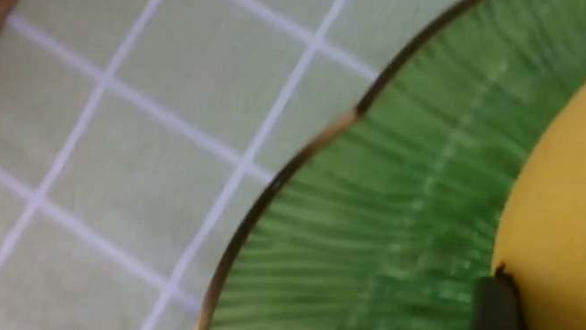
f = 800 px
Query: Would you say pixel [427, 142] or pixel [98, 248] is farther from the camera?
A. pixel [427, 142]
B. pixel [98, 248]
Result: B.
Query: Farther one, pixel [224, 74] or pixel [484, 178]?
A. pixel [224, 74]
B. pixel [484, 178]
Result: A.
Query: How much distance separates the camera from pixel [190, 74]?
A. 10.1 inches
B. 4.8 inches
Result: A.
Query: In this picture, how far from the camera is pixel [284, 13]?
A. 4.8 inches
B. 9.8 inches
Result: B.
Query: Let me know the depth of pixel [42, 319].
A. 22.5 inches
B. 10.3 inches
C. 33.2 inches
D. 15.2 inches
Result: B.
